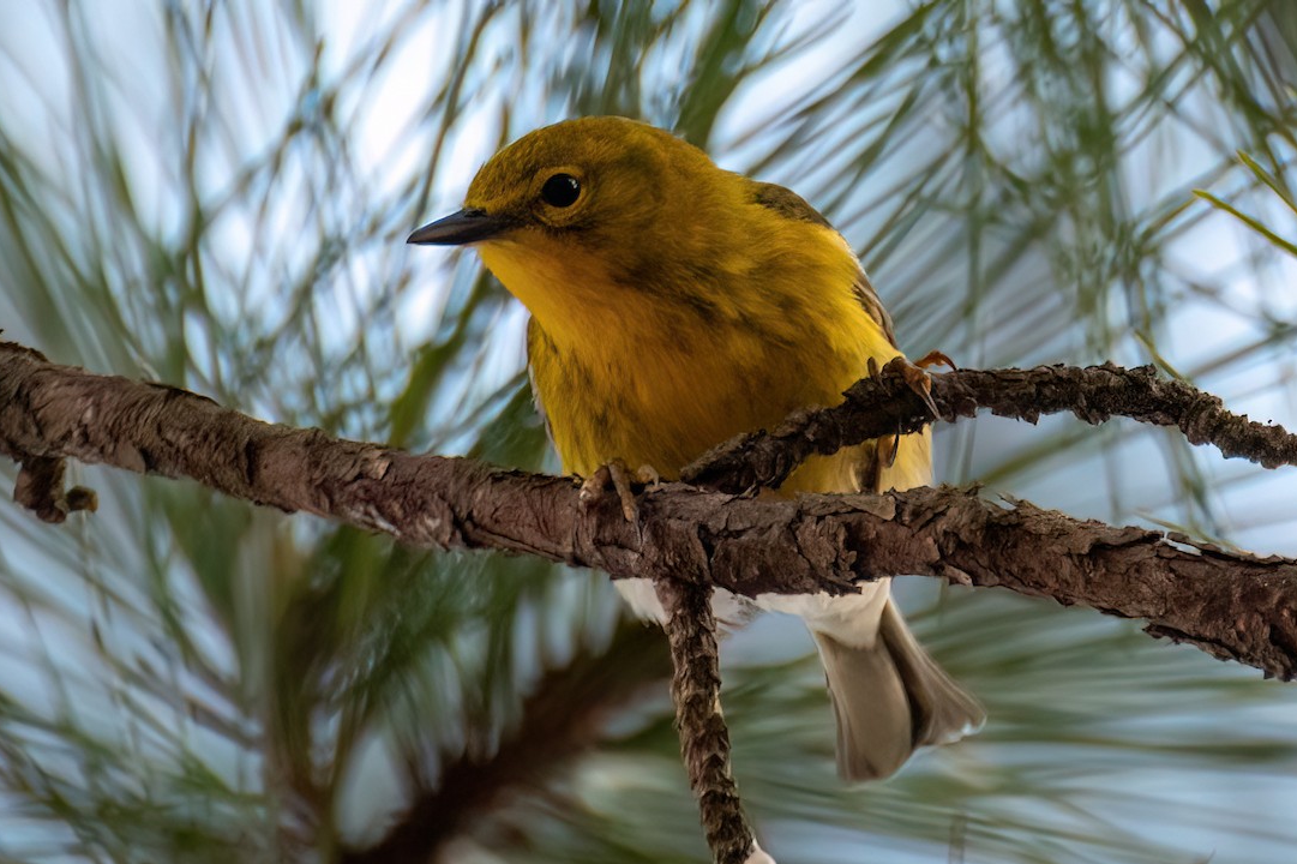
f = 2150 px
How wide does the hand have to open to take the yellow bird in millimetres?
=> 47
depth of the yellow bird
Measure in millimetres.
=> 279
